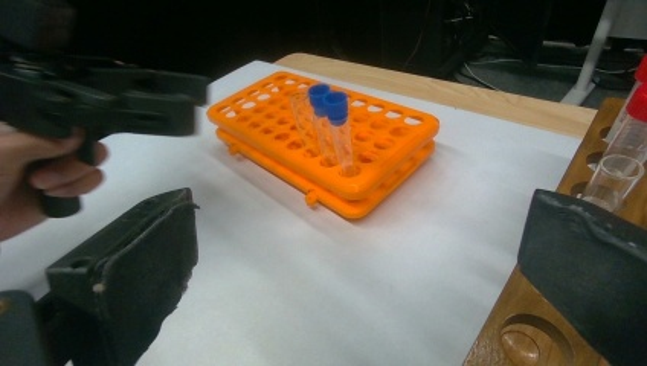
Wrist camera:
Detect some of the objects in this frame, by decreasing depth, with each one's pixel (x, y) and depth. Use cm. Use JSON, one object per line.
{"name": "orange test tube rack", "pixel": [391, 141], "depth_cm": 29.1}
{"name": "blue-capped test tube", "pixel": [316, 93], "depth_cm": 23.5}
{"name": "blue-capped test tube", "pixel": [334, 102], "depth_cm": 21.8}
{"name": "wooden test tube rack", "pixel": [522, 328], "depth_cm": 12.5}

